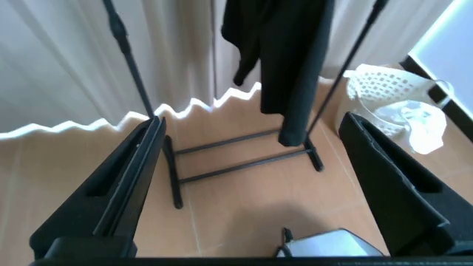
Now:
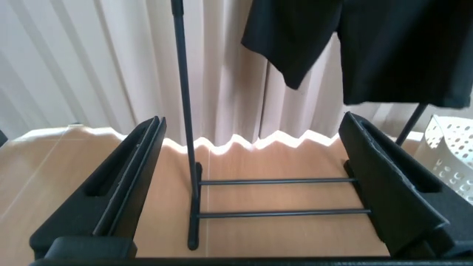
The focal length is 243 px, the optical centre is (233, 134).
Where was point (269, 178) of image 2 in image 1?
[230, 137]
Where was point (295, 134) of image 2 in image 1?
[246, 88]
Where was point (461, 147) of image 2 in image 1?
[376, 87]
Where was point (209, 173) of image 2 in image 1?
[178, 140]
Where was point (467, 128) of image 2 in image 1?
[378, 73]
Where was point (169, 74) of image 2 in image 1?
[119, 63]
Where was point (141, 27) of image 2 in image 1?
[78, 26]
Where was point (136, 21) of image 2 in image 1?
[71, 22]
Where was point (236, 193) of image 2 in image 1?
[205, 156]
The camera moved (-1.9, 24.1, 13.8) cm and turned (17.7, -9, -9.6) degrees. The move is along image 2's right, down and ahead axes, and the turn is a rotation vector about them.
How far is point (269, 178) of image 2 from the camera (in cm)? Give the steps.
Match in image 1: (230, 137)
Lens distortion: small
Without the rotation = (230, 137) rotated by (-17.7, 9, 9.6) degrees = (262, 218)
Disparity in y = 218 - 178 = 40 px
Pixels from centre = 218 - 134 = 84 px
Depth = (focal length × move down - pixels from centre × move ahead) / disparity = (243 × 24.1 - 84 × 13.8) / 40 = (5856.3 - 1159.2) / 40 = 4697.1 / 40 = 117.4 cm
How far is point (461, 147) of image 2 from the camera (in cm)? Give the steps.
Match in image 1: (376, 87)
Lens distortion: small
Without the rotation = (376, 87) rotated by (-17.7, 9, 9.6) degrees = (434, 193)
Disparity in y = 193 - 147 = 46 px
Pixels from centre = 193 - 134 = 59 px
Depth = (focal length × move down - pixels from centre × move ahead) / disparity = (243 × 24.1 - 59 × 13.8) / 46 = (5856.3 - 814.2) / 46 = 5042.1 / 46 = 109.6 cm
